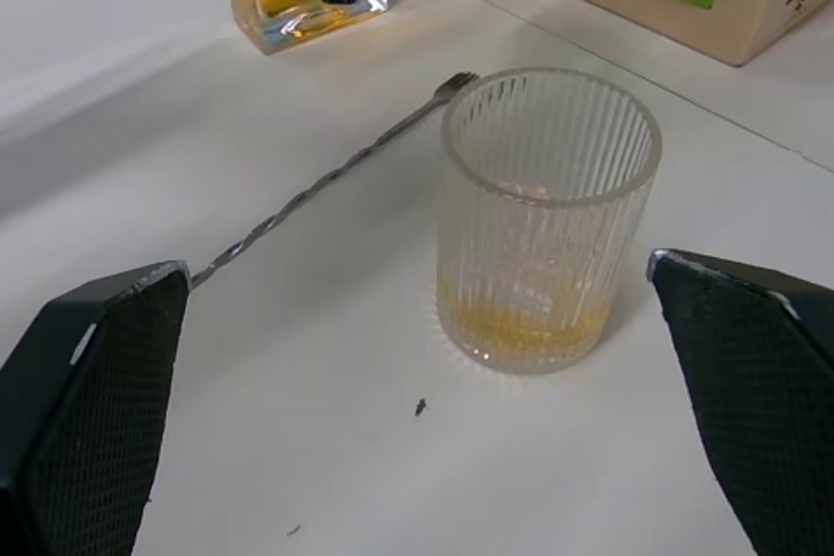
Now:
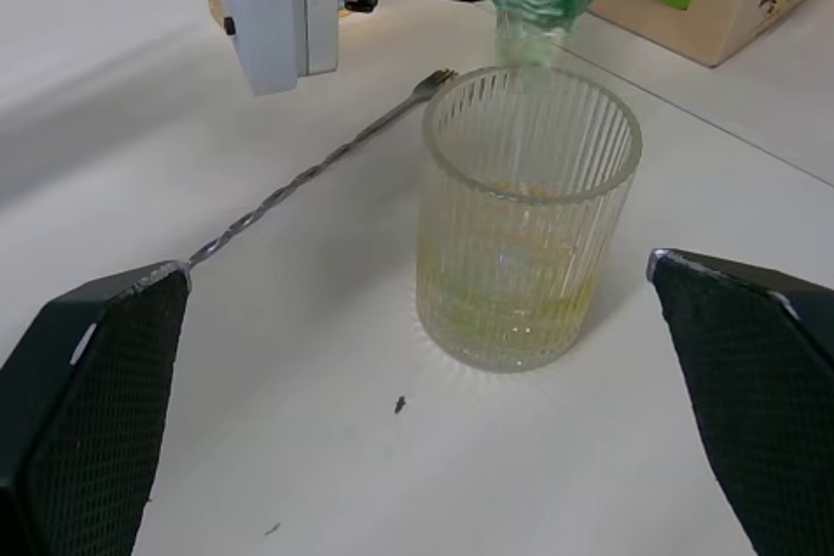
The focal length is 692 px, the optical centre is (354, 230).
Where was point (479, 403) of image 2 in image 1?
[500, 406]
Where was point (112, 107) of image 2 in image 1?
[137, 113]
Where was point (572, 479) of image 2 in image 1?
[593, 484]
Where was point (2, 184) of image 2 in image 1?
[30, 189]
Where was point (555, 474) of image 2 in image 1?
[575, 478]
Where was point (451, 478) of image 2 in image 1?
[471, 481]
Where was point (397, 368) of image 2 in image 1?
[417, 370]
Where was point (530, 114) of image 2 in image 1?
[549, 117]
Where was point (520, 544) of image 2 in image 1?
[540, 548]
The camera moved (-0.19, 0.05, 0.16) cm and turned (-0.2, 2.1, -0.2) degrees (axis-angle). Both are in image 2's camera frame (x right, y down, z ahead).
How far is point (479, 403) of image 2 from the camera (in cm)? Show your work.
In image 1: (500, 406)
Lens distortion: small
With the camera's turn undone = (500, 406) rotated by (0.2, -2.1, 0.2) degrees = (473, 403)
Disparity in x = 473 - 479 = -6 px, too small to triangulate
Estimated depth ≈ 25.3 cm
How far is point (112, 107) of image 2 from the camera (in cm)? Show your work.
In image 1: (137, 113)
Lens distortion: small
With the camera's turn undone = (137, 113) rotated by (0.2, -2.1, 0.2) degrees = (109, 108)
Disparity in x = 109 - 112 = -3 px, too small to triangulate
Estimated depth ≈ 37.6 cm
